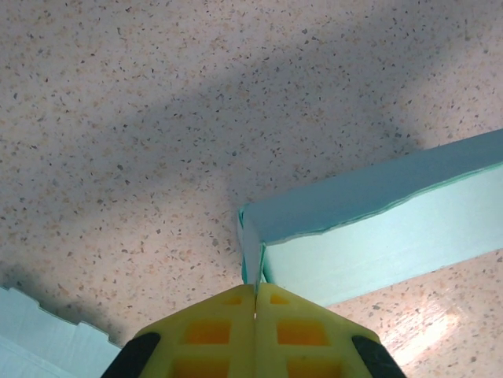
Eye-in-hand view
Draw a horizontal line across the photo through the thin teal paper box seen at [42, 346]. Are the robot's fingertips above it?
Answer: yes
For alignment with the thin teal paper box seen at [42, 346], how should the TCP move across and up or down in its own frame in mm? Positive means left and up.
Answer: +132, -100
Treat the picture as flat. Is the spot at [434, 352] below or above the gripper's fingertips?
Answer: below
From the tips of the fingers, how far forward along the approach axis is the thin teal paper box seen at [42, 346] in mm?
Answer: 53
